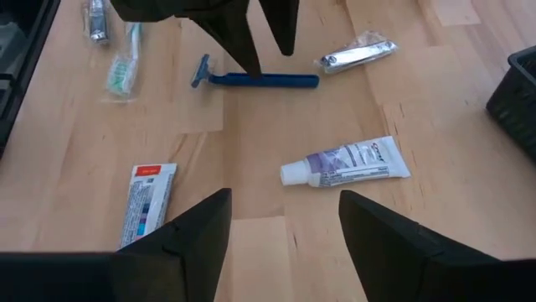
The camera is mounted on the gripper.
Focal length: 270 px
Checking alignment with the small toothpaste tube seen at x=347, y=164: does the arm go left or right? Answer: right
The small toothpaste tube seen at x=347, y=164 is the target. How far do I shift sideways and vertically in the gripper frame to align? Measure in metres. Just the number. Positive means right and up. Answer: [0.051, -0.023]
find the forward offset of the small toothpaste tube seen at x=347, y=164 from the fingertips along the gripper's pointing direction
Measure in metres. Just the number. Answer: 0.091
